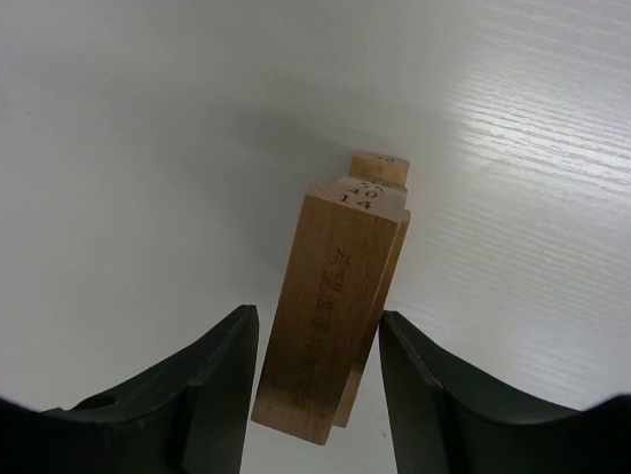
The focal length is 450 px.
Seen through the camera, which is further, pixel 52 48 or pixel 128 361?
pixel 128 361

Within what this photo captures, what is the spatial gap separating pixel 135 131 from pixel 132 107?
1.1 cm

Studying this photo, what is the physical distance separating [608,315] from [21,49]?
1.003ft

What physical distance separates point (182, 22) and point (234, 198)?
81 millimetres

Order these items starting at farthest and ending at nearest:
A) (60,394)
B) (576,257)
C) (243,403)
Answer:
(60,394), (576,257), (243,403)

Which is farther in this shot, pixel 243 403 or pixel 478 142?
pixel 478 142

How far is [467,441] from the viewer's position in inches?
2.32

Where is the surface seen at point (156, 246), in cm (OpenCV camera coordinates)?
(-8.5, 0.5, 24.1)

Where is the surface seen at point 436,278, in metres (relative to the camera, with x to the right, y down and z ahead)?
(0.058, 0.020, 0.214)

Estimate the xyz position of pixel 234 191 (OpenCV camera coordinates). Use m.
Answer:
(-0.040, -0.022, 0.221)

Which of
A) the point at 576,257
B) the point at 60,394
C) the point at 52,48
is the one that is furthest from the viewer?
the point at 60,394

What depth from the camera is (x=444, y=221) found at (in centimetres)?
20.5

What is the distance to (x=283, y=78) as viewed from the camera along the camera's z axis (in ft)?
0.66

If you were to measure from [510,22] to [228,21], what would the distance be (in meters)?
0.12

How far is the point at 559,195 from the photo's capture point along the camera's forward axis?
19.1cm

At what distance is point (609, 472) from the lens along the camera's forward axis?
0.115ft

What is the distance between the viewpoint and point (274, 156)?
0.695 ft

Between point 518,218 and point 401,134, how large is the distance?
0.06 meters

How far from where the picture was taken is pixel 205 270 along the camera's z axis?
0.24 m

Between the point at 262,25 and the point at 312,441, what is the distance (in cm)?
16.5

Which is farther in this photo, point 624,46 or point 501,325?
point 501,325

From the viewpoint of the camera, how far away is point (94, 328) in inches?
10.51

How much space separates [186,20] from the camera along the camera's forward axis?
0.659 feet
